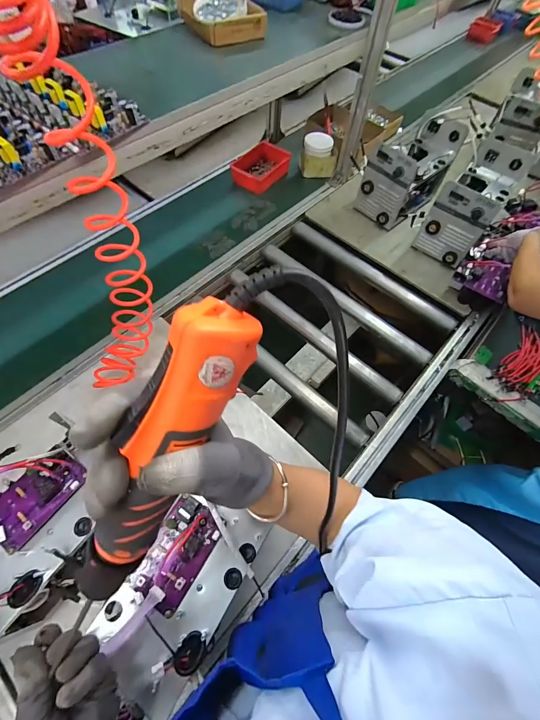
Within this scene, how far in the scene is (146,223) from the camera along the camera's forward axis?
1.042 m

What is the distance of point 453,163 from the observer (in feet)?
3.307

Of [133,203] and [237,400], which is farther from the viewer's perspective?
[133,203]

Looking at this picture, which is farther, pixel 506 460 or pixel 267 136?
pixel 267 136

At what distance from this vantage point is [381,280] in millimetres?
983

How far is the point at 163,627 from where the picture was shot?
43.3 centimetres

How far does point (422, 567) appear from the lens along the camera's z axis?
19.4cm

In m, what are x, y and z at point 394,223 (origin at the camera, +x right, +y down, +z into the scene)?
(0.399, -0.439, 1.026)

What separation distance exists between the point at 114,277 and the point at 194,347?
498 mm

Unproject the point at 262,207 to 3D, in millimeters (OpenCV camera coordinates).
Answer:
(-24, -507, 1063)

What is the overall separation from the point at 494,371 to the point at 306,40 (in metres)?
0.929

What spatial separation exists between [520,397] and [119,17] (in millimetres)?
1502

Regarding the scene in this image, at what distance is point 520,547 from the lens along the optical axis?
0.670m

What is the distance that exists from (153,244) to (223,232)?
221 millimetres

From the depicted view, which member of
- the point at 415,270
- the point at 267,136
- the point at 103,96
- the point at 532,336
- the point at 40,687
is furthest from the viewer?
the point at 267,136

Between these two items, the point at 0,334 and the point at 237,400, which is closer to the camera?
the point at 237,400

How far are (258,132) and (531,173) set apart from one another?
106.6cm

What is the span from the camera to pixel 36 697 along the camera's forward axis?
0.269m

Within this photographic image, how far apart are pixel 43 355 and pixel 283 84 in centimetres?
84.2

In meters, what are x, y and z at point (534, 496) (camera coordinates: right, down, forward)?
(0.526, 0.271, 0.636)

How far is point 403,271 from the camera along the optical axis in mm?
972

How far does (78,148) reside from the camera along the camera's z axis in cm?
50.2

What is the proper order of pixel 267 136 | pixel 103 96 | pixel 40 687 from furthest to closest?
pixel 267 136
pixel 103 96
pixel 40 687
